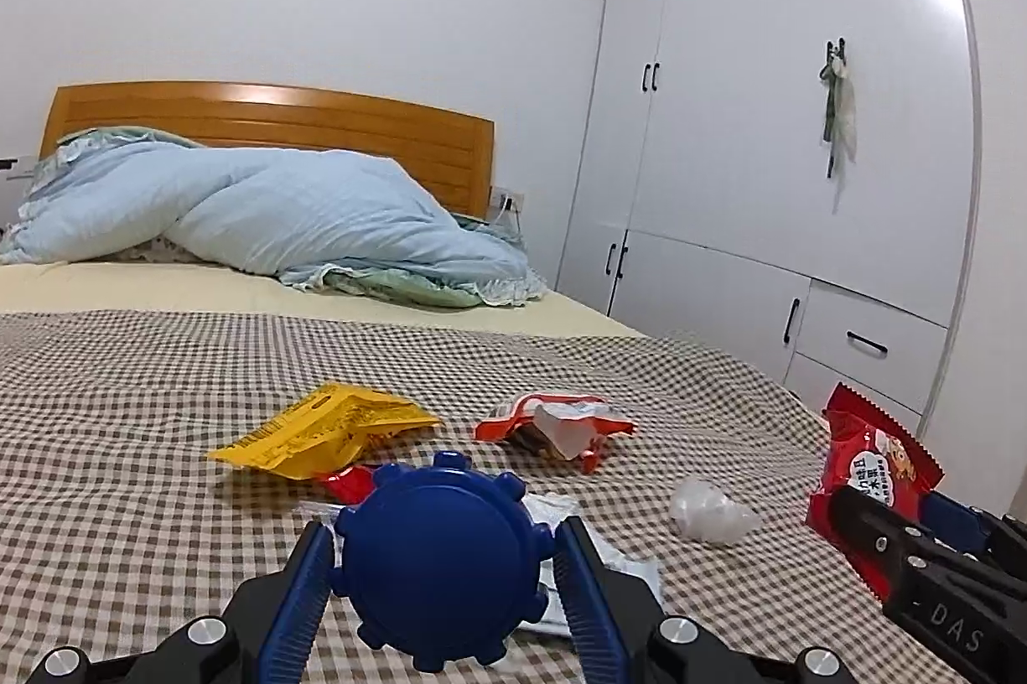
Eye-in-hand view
> Horizontally speaking, is the yellow wrapper at <322, 431> between the orange-red wrapper at <555, 427> and the left edge of the image?
yes
> To get the yellow wrapper at <322, 431> sharp after focusing on the round blue lid at <442, 565>, would the focus have to move farther out?
yes
> Which way, right or left, should the robot turn its wrist to bring the yellow wrapper at <322, 431> to the middle of the picture?
left
> If two balls were rolled at equal speed straight from the camera, one to the orange-red wrapper at <555, 427> and one to the round blue lid at <442, 565>, which object would be hit first, the orange-red wrapper at <555, 427> or the round blue lid at <442, 565>?
the round blue lid
